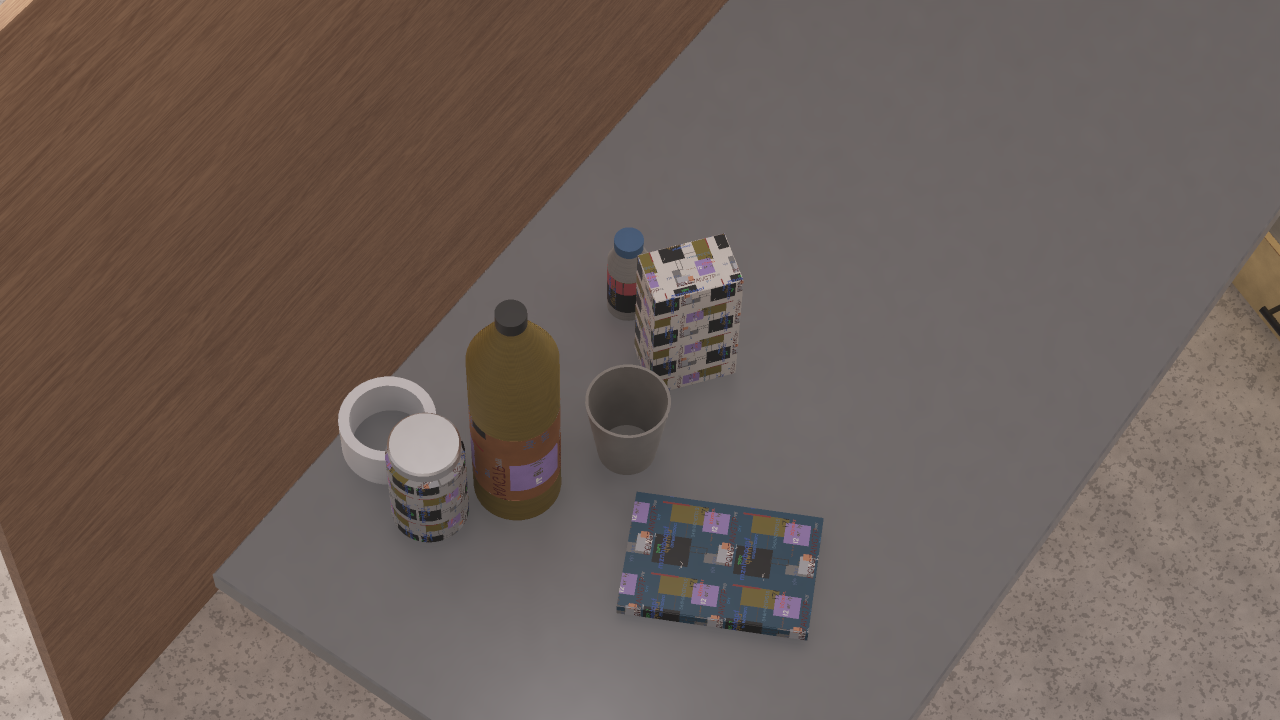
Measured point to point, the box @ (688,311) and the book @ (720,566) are 0.25 metres apart.
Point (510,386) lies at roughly 2.57 metres from the camera.
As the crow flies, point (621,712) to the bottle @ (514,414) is 0.31 metres.
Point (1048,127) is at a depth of 3.05 metres.
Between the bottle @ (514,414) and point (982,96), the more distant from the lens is point (982,96).
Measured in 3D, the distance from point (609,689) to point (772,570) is 0.20 metres.
